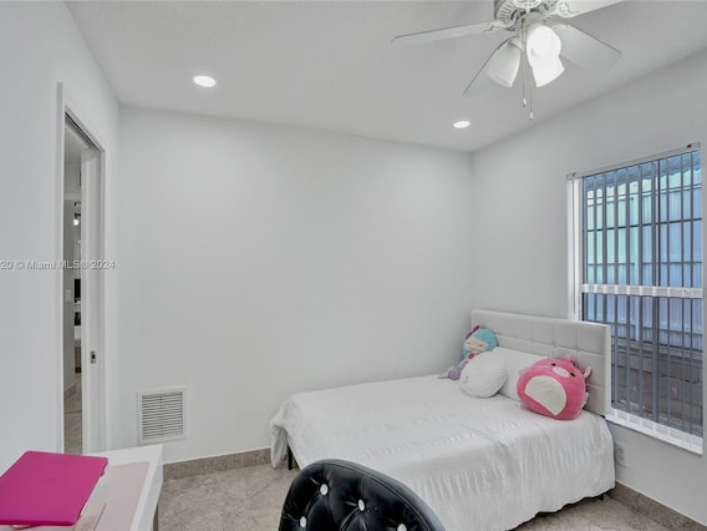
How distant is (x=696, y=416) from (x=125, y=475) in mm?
2820

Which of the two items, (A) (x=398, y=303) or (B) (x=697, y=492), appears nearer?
(B) (x=697, y=492)

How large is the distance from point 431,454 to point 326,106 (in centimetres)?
232

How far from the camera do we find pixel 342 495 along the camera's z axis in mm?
1013

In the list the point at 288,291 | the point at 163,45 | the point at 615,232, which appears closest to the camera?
the point at 163,45

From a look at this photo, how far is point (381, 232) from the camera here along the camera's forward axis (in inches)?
133

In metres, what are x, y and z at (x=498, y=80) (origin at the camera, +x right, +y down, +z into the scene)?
(0.65, -0.83, 1.70)

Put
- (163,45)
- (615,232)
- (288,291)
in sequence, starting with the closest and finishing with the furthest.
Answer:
(163,45) < (615,232) < (288,291)

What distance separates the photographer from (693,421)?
2.09m

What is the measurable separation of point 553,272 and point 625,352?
2.35ft

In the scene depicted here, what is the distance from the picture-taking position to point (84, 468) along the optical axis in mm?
1125

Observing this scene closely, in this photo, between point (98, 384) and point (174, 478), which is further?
point (174, 478)

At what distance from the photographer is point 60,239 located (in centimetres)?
148

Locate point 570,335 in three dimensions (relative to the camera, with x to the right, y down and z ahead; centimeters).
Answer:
(152, 49, 263)

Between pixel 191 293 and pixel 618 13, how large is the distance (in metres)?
2.95

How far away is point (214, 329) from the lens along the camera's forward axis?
2.83 metres

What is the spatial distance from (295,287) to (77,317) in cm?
150

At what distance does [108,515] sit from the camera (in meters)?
1.15

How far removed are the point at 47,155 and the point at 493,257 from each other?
10.6 ft

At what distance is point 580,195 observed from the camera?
110 inches

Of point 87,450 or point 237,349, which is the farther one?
point 237,349

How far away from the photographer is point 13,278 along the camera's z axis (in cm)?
116

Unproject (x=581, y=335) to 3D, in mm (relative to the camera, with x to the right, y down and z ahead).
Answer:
(1548, 476, 2551)
